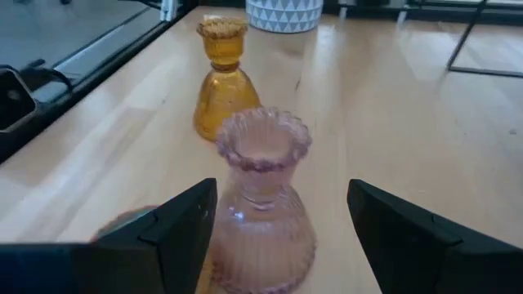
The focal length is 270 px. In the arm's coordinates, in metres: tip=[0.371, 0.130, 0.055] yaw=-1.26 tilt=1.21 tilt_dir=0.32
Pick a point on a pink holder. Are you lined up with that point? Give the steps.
Pink holder: at (261, 203)
Going straight down, the gripper lands at: (287, 192)
Gap right in the picture ≈ -0.010 m
Gap up in the picture ≈ 0.003 m
Picture right, in the arm's axes = (cos(yaw), sin(yaw)) = (cos(-1.26), sin(-1.26)) = (0.306, -0.952)
Picture up, in the arm's axes = (-sin(yaw), cos(yaw)) = (0.952, 0.306)
Move = gap right × picture right + gap up × picture up = -0.010 × (0.306, -0.952) + 0.003 × (0.952, 0.306) = (0.000, 0.010) m
New position = tip + move = (0.371, 0.130) + (0.000, 0.010) = (0.371, 0.140) m
Length of the move = √(0.000² + 0.010²) = 0.010 m
Lined up (within 0.02 m)? 0.010 < 0.02, so yes
